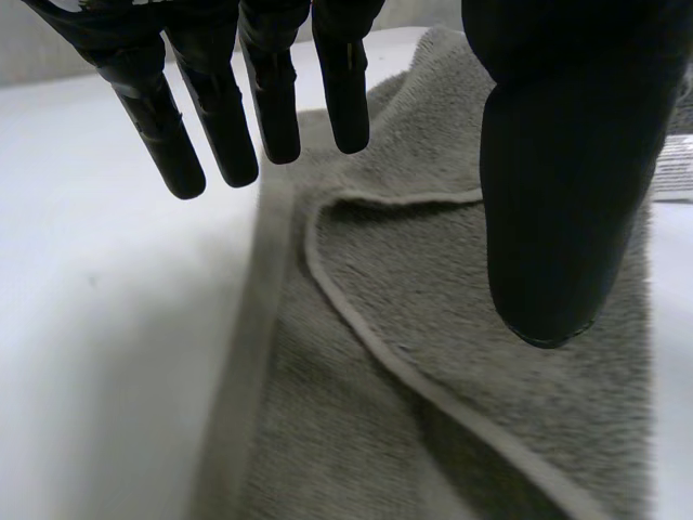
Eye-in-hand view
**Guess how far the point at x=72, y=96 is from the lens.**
About 19.6 in

